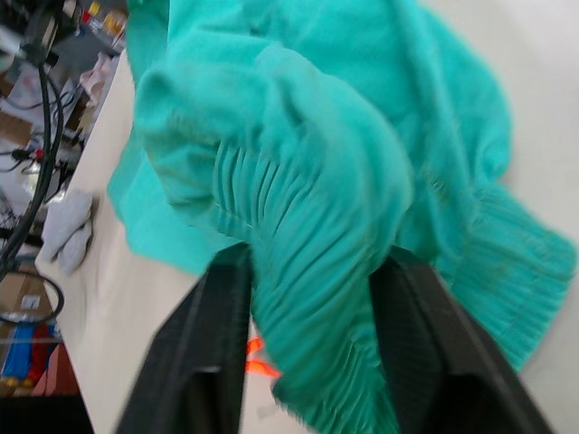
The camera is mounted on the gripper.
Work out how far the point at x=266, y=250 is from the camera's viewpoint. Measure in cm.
About 8.3 centimeters.
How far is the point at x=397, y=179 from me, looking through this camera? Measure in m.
Around 0.079 meters.
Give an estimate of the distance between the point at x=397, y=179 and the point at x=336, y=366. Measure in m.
Roughly 0.044 meters.
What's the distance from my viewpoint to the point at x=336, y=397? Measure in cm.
Roughly 8.2 centimeters from the viewpoint.
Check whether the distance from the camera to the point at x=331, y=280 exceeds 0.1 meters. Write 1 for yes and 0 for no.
0
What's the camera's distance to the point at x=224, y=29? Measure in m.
It's 0.139 meters away.
